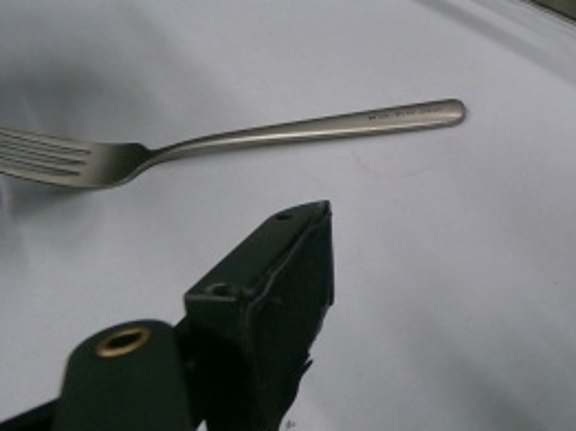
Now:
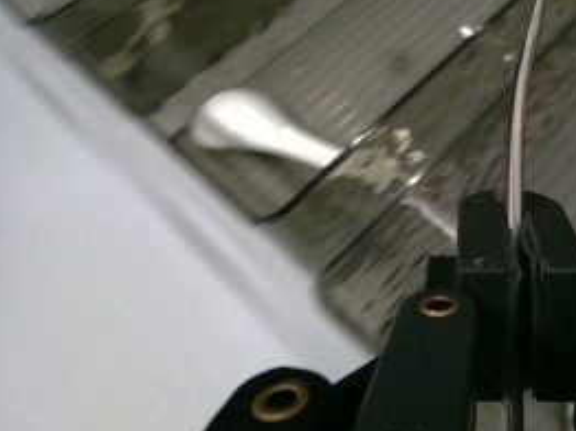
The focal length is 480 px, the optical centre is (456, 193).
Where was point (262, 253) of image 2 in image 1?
[520, 13]
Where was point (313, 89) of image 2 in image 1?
out of view
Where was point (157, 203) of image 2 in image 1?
out of view
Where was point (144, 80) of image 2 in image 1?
out of view
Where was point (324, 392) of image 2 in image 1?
on the gripper
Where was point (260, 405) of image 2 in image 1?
on the gripper
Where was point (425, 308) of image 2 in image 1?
on the gripper
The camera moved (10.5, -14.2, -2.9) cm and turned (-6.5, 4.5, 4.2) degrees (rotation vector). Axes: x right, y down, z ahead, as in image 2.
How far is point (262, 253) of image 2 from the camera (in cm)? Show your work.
Match in image 1: (520, 13)
Lens distortion: small
Corrected for the turn = (520, 13) rotated by (6.5, -4.5, -4.2) degrees = (468, -54)
Disparity in y = -54 - 253 = -307 px
Pixels from centre = -54 - 193 = -247 px
Depth = (focal length · move down - pixels from centre · move ahead) / disparity = (480 · (-14.2) - (-247) · (-2.9)) / (-307) = (-6816 - 716.3) / (-307) = -7532.3 / (-307) = 24.5 cm
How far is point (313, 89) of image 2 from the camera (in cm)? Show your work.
Match in image 1: out of view, so can't triangulate
Estimated depth ≈ 29.7 cm
